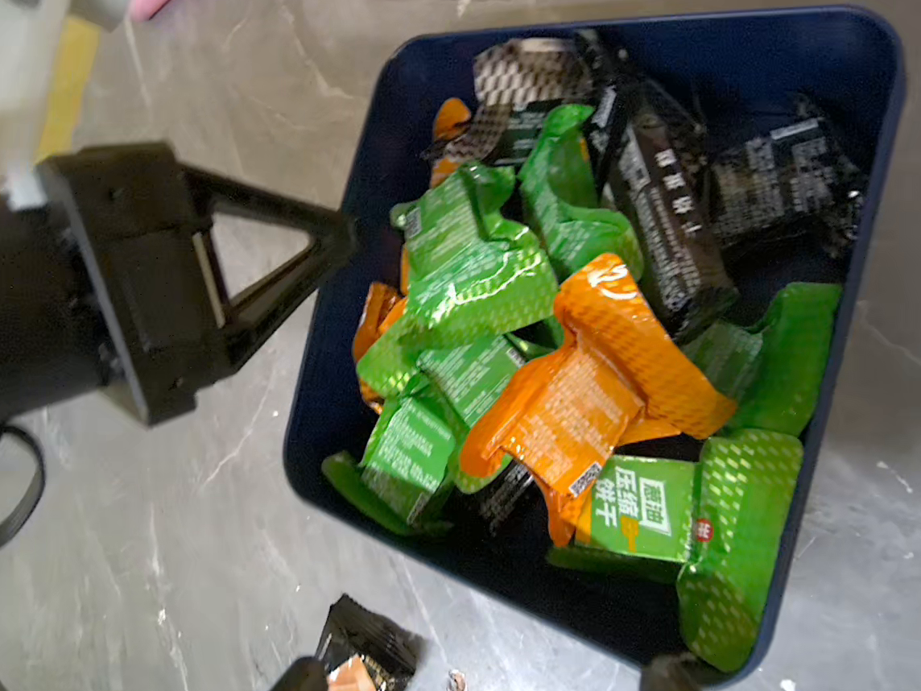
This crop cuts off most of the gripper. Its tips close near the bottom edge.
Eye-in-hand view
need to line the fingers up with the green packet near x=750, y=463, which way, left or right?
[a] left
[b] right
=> b
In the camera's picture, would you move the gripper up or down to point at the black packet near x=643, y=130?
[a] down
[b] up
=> b
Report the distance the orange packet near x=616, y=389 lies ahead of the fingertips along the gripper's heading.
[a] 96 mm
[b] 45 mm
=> a
